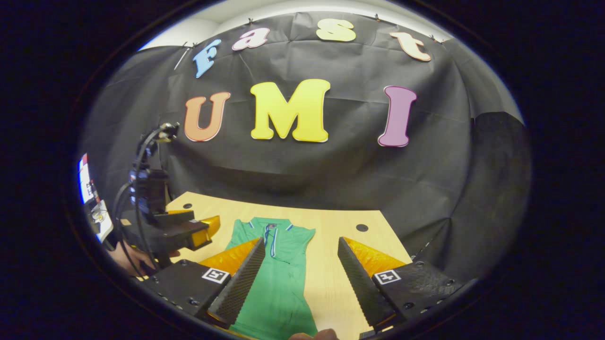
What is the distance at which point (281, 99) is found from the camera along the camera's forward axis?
55.9 cm

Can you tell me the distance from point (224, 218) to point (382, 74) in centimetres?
97.8

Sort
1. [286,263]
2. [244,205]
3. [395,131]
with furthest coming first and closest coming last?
[244,205] → [395,131] → [286,263]

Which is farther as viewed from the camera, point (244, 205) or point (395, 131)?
point (244, 205)

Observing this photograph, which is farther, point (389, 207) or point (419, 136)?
point (389, 207)

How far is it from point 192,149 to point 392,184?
108.1cm

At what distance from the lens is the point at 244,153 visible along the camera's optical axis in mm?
664

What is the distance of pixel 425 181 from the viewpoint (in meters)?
0.547

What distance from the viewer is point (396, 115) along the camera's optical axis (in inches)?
18.87

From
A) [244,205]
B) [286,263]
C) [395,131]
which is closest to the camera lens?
[286,263]

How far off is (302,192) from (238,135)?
1.433ft

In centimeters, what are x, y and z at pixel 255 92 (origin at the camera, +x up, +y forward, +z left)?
(42.0, 56.2, 21.5)

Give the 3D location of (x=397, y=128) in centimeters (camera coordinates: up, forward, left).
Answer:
(21.2, 50.4, -38.4)

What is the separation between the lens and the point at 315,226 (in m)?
0.582

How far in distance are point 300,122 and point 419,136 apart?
53.0cm

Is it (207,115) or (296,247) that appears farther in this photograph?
(207,115)

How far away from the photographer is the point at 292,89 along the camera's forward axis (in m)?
0.537

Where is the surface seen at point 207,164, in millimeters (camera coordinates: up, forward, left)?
(59, 703, 524)

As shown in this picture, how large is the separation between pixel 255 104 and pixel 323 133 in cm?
34.0

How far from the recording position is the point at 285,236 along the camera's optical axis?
0.511m

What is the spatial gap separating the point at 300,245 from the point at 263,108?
642mm

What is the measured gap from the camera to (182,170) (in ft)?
2.441

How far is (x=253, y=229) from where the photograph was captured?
1.729 ft
